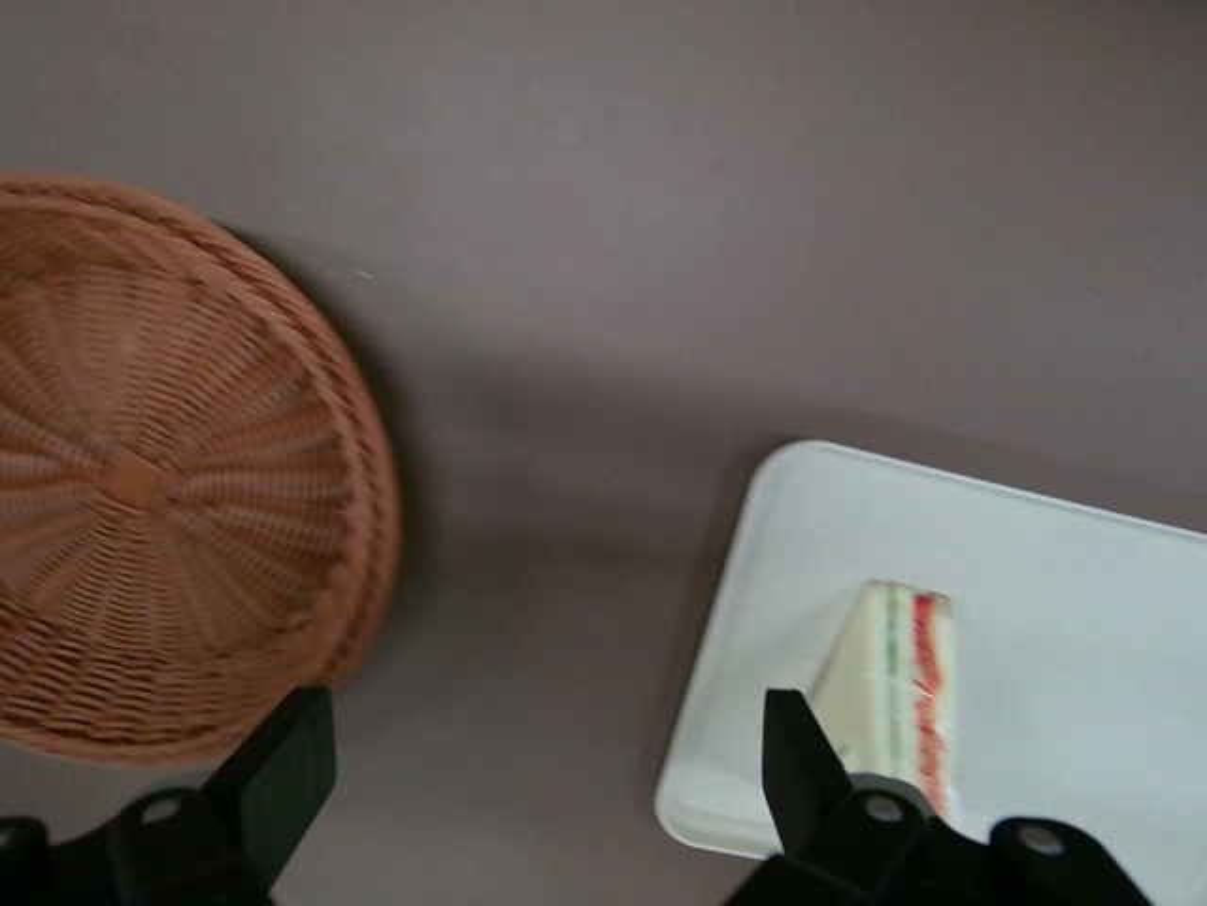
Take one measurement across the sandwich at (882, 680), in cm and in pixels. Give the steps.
Physical span ≈ 10.6 cm
Edges: (882, 582), (882, 776)
Span in pixels = 776 - 582 = 194 px
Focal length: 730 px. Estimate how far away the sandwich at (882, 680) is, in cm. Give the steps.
Depth = focal length × physical span / span in pixels = 730 × 10.6 / 194 = 39.9 cm
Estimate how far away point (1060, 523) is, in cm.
41.3
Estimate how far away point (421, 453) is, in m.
0.399
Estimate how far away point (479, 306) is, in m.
0.380
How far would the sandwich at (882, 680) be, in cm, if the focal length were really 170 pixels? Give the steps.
Depth = focal length × physical span / span in pixels = 170 × 10.6 / 194 = 9.3 cm
